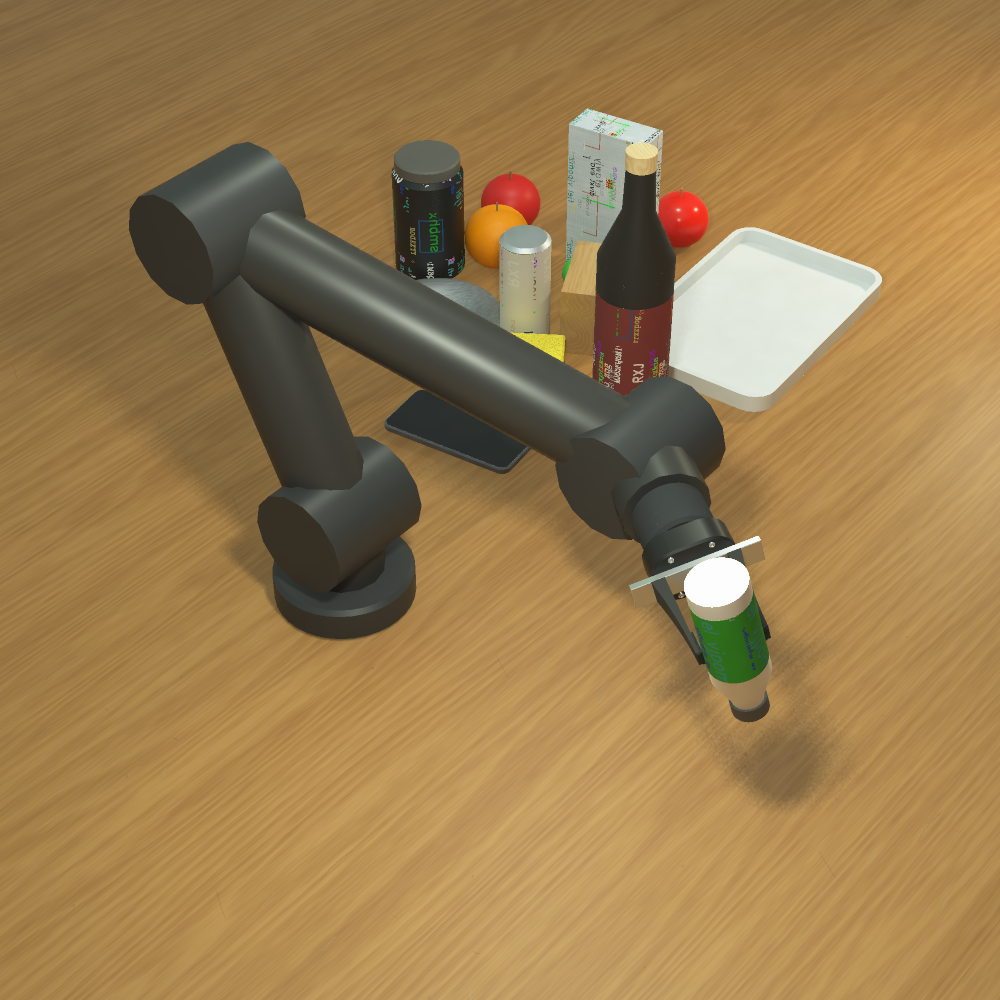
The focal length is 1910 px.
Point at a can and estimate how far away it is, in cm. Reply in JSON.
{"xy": [525, 280], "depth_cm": 195.4}
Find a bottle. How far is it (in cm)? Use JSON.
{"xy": [634, 284], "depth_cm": 180.4}
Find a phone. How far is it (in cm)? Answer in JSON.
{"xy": [454, 433], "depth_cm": 190.7}
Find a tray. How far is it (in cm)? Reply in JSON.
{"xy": [762, 316], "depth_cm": 206.9}
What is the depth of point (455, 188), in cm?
205.4
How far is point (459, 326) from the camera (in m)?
1.553
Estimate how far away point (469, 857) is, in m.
1.509
